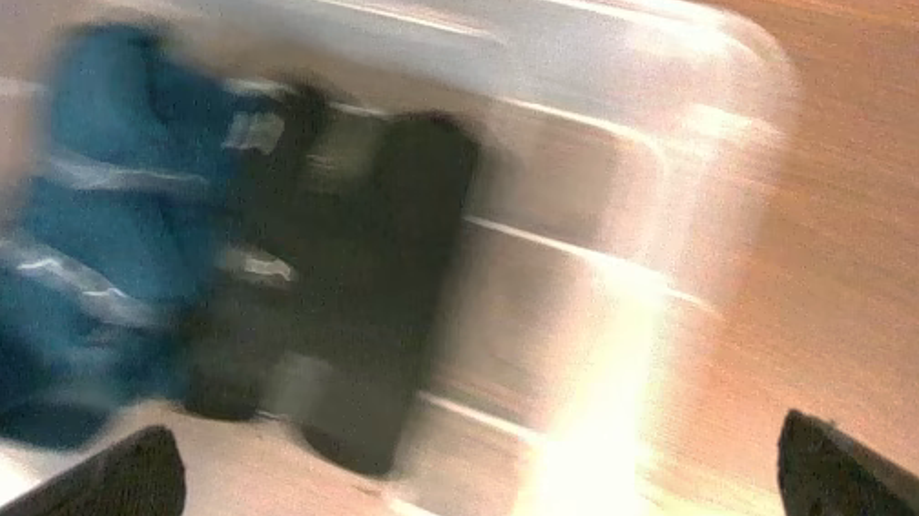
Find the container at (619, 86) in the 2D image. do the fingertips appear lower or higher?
Lower

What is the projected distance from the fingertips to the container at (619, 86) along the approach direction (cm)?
Approx. 25.3 centimeters

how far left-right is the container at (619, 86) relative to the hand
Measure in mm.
87 millimeters to the right

